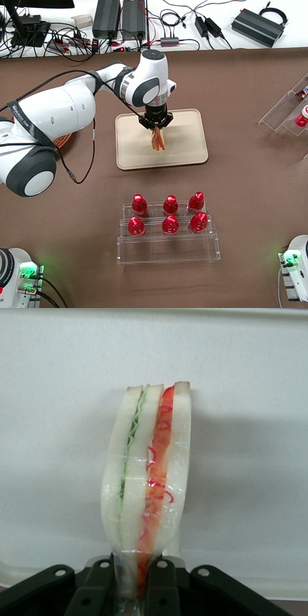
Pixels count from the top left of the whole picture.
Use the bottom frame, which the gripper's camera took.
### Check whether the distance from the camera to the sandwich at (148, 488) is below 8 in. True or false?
true

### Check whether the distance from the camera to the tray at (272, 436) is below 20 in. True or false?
true

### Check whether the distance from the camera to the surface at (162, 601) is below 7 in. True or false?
true

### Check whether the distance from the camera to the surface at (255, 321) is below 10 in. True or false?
true

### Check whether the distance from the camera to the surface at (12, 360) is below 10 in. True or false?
true

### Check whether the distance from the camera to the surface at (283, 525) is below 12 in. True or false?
true

